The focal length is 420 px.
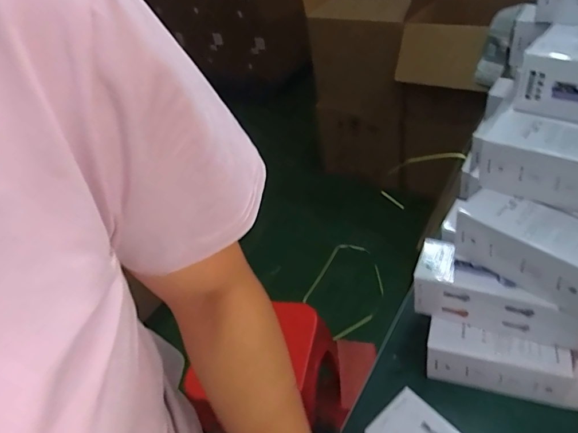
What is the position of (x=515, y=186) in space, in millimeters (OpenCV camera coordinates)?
(270, -37, 477)

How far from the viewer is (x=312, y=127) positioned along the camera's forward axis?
2319mm

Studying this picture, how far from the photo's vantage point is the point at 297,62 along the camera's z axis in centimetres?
231.8

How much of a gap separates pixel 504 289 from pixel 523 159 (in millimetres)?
152

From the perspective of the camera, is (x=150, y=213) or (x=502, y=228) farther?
(x=502, y=228)

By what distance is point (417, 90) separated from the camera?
1.623 meters

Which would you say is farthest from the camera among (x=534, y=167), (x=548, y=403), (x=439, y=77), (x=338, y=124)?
(x=338, y=124)

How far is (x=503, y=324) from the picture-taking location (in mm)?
497

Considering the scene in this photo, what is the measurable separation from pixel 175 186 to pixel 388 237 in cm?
175.8

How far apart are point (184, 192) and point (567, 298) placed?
0.413 metres

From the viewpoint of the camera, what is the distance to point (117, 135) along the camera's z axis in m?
0.188

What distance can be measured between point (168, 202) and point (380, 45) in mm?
1658

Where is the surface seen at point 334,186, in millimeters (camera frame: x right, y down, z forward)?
(232, -154, 2099)

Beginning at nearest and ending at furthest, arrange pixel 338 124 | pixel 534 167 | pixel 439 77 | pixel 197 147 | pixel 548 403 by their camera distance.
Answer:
pixel 197 147, pixel 534 167, pixel 548 403, pixel 439 77, pixel 338 124

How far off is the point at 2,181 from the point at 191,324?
24.0 cm

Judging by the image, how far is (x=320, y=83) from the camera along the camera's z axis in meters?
2.151

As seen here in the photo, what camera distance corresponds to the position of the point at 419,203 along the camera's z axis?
1818 millimetres

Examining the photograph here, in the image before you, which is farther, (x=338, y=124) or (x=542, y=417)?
(x=338, y=124)

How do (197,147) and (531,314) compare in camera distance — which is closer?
(197,147)

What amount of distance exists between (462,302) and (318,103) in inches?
72.84

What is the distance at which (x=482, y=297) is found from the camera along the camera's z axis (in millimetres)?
490

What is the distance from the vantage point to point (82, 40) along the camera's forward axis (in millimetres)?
162

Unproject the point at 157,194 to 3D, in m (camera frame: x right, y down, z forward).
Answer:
(-0.073, -0.013, 0.245)
